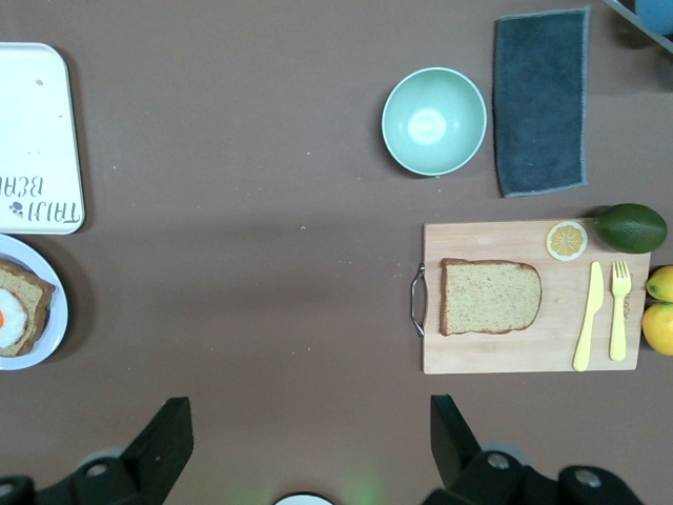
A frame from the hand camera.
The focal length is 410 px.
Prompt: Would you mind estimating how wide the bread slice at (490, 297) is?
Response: Best guess: 15.0 cm.

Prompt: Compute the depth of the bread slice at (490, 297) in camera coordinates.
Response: It's about 61.1 cm away.

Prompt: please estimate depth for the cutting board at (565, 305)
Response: Somewhere near 61.1 cm.

